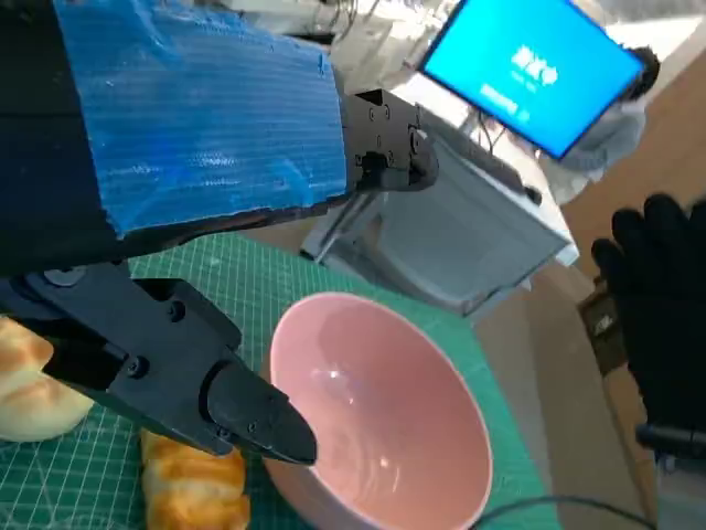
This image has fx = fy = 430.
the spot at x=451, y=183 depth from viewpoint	106.0 cm
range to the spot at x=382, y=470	36.0 cm
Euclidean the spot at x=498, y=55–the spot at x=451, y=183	41.4 cm
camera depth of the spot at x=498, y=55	116.6 cm
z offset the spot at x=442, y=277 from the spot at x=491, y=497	76.5 cm
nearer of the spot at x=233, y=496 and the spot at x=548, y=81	the spot at x=233, y=496
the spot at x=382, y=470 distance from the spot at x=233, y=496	14.7 cm
